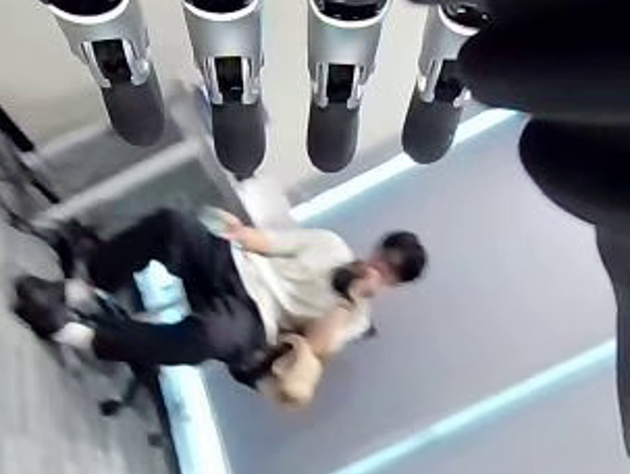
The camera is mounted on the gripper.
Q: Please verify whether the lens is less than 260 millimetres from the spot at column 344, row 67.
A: Yes.
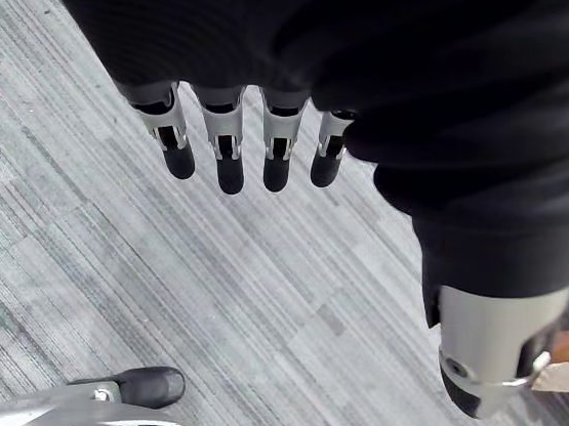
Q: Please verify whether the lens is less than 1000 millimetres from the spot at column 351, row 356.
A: Yes.
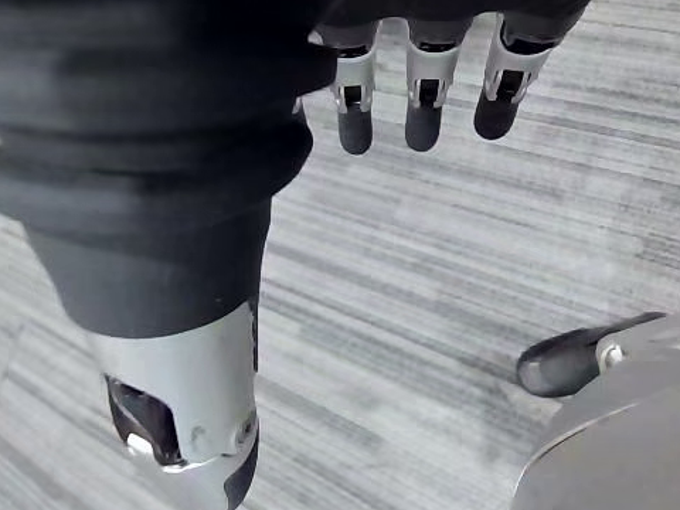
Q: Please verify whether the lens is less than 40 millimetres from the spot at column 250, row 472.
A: No.
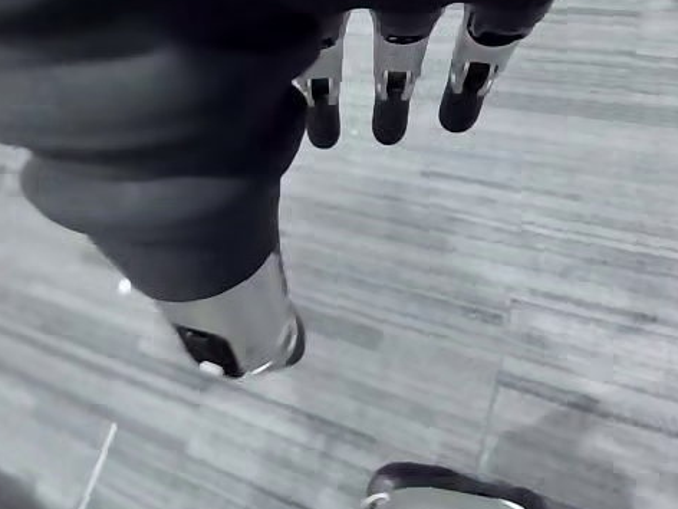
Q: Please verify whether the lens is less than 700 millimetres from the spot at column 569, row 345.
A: Yes.
